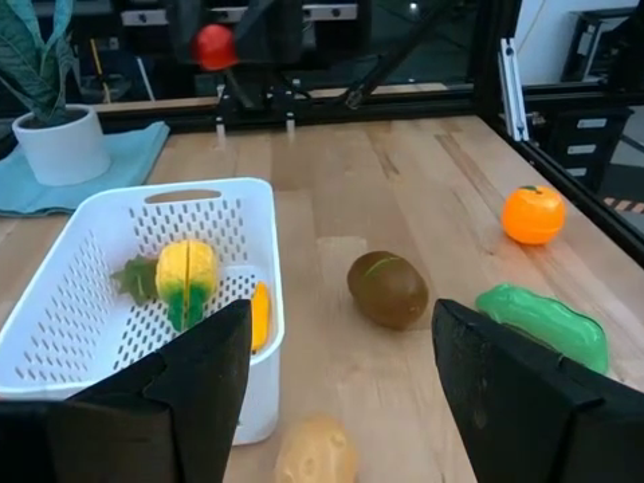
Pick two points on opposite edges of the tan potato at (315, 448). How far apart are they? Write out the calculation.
Physical size ≈ 3.8 cm
Edge pixels: (281, 448), (354, 448)
Apparent size = 354 - 281 = 73 px
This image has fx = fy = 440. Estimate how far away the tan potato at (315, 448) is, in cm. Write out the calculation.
Depth = focal length · physical size / apparent size = 440 · 3.8 / 73 = 22.9 cm
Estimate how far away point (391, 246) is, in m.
0.413
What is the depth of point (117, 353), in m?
0.312
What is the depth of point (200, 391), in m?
0.067
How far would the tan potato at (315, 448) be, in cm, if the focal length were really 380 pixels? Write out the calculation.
Depth = focal length · physical size / apparent size = 380 · 3.8 / 73 = 19.8 cm
